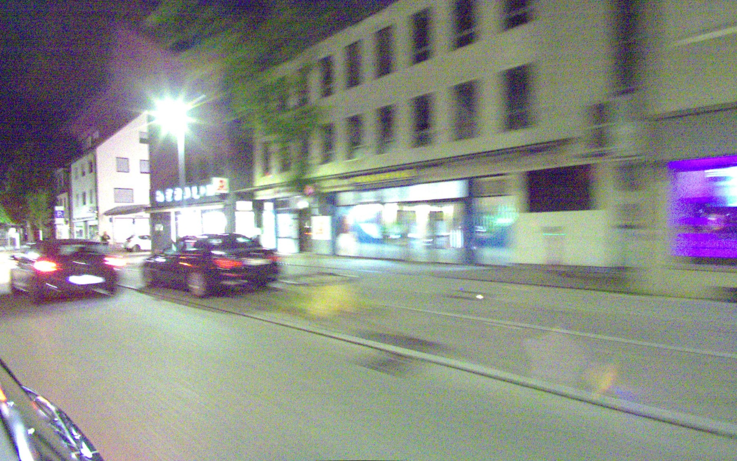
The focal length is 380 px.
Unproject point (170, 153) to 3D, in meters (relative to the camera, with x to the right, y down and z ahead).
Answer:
(-12.69, -4.83, 25.25)

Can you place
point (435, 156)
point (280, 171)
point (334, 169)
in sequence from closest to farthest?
1. point (435, 156)
2. point (334, 169)
3. point (280, 171)

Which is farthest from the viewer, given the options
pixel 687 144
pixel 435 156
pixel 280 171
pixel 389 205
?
pixel 280 171

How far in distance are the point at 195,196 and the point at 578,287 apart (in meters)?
21.5

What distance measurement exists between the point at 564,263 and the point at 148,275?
11.5 metres

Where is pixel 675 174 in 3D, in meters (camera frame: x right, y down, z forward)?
(5.64, -0.95, 6.90)

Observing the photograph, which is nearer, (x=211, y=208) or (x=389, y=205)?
(x=389, y=205)

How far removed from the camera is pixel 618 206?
9937mm

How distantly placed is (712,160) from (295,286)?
9049 mm

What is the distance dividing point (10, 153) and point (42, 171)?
2354 millimetres

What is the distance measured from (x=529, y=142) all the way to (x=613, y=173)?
238 centimetres

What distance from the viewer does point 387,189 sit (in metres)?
13.5

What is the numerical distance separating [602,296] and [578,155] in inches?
181

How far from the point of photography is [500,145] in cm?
1193

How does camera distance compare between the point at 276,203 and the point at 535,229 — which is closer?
the point at 535,229

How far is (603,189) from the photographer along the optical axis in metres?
10.0

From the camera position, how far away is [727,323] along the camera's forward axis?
5.21 metres

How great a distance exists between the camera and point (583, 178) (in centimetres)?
1031

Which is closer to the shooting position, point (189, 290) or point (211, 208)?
point (189, 290)

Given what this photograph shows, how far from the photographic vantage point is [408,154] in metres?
14.3

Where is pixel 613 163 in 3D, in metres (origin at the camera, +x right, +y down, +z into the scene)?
(6.46, -1.65, 9.85)

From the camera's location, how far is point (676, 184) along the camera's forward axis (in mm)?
6889

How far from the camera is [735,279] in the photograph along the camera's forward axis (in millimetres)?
6405
